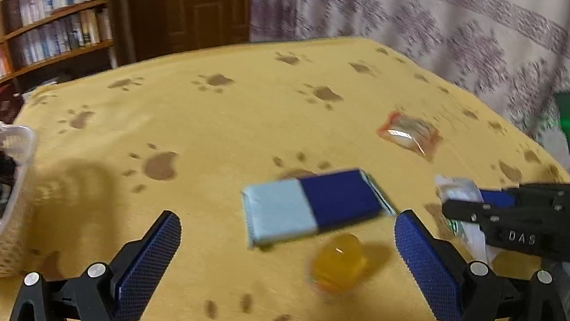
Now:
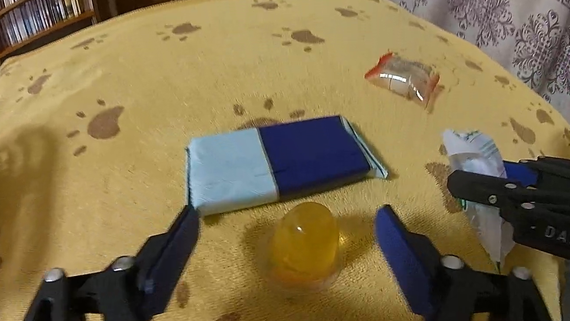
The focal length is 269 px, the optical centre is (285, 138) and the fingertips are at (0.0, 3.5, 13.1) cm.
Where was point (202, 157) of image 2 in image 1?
[259, 201]
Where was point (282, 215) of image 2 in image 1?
[318, 244]
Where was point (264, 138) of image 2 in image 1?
[304, 187]
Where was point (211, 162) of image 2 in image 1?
[266, 205]
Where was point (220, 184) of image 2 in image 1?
[275, 221]
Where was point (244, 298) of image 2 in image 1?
[293, 303]
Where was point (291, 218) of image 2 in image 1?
[331, 244]
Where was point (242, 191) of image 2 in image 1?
[291, 227]
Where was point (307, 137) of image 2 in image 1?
[335, 186]
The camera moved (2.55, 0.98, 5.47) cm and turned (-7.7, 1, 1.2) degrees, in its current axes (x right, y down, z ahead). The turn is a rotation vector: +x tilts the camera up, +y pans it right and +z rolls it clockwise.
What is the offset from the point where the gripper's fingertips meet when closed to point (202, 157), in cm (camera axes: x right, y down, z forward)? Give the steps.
Same point in image 1: (259, 201)
Lens distortion: small
With the camera's turn undone = (259, 201) rotated by (7.7, -1, -1.2) degrees = (256, 164)
Parallax in x = 256 - 202 = 54 px
Pixels from centre = 256 - 285 = -29 px
Depth = (focal length × move right - pixels from centre × move ahead) / parallax = (269 × 2.55 - (-29) × 5.47) / 54 = (685.95 - (-158.63)) / 54 = 844.58 / 54 = 15.6 cm
Right of the camera ≈ -5.0 cm
Down from the camera ≈ 1.1 cm
From the fingertips = (right, down, depth) - fingertips = (-5.0, 1.1, 15.6) - (0.0, 3.5, 13.1) = (-5.0, -2.4, 2.5) cm
Is that point where the fingertips would close? no
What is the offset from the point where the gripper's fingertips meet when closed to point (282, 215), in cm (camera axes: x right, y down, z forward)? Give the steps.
Same point in image 1: (318, 244)
Lens distortion: too large to triangulate
Depth ≈ 15.0 cm
Right of the camera = (x - centre x) × depth / focal length = (282 - 285) × 15.0 / 269 = -0.2 cm
Down from the camera = (y - centre y) × depth / focal length = (215 - 138) × 15.0 / 269 = 4.3 cm
From the fingertips = (right, down, depth) - fingertips = (-0.2, 4.3, 15.0) - (0.0, 3.5, 13.1) = (-0.2, 0.8, 1.9) cm
Is that point where the fingertips would close? no
